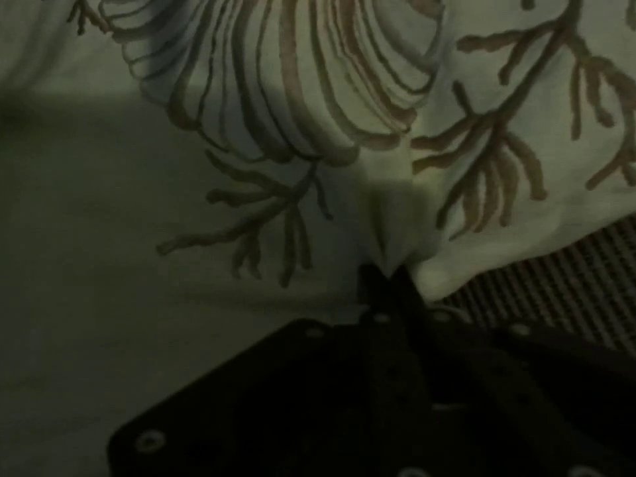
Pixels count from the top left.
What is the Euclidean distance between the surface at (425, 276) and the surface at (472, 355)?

~5.5 cm

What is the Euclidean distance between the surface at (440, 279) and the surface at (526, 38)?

~7.8 cm

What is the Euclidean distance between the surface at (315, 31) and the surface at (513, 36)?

~6.1 cm

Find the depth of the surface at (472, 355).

~10.5 cm

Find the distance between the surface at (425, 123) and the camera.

~15.9 cm

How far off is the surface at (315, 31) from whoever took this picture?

~16.1 cm

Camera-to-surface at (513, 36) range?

~14.9 cm

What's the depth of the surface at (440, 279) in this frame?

~16.1 cm

